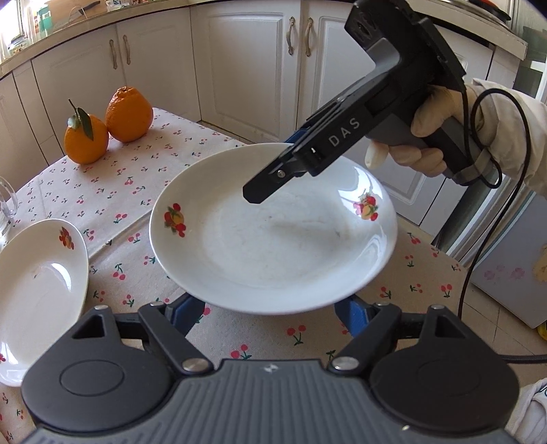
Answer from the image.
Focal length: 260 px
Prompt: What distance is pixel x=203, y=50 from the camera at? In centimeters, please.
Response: 95.6

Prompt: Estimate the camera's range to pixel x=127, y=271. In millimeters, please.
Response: 204

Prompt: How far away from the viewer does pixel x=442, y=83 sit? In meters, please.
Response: 0.119

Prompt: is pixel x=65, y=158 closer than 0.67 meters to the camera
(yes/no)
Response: yes

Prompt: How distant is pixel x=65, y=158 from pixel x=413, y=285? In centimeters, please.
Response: 55.0

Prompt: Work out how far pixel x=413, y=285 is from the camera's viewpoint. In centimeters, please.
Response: 19.9

